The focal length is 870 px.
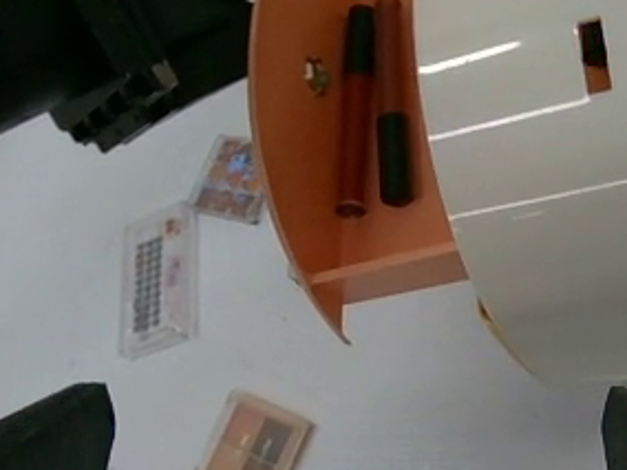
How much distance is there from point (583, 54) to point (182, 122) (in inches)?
20.99

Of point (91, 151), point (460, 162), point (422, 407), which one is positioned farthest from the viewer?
point (91, 151)

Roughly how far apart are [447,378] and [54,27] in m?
0.30

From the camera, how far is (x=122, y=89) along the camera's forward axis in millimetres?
314

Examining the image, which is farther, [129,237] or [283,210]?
[129,237]

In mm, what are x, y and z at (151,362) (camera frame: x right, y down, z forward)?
(-119, 96, 650)

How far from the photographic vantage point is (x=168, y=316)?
2.162ft

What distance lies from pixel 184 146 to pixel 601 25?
519mm

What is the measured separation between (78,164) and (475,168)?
0.61 metres

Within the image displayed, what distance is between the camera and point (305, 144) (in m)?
0.35

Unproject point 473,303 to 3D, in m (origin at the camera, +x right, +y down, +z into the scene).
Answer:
(0.097, 0.042, 0.519)

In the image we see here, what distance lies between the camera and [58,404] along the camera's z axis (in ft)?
0.44

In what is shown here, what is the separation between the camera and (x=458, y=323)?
51.9cm

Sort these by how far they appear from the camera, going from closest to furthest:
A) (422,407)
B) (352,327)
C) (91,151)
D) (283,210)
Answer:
(283,210) → (422,407) → (352,327) → (91,151)

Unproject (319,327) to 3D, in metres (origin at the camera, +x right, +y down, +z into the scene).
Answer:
(0.004, 0.062, 0.577)

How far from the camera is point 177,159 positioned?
73.6 cm

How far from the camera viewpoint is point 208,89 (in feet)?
1.15

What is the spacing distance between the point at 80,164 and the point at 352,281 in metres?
0.55

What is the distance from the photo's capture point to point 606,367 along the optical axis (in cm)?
31.6

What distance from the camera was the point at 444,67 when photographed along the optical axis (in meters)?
0.28

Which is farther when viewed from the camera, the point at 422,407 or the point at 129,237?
the point at 129,237

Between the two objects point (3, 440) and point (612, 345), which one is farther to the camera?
point (612, 345)

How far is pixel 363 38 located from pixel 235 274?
296mm
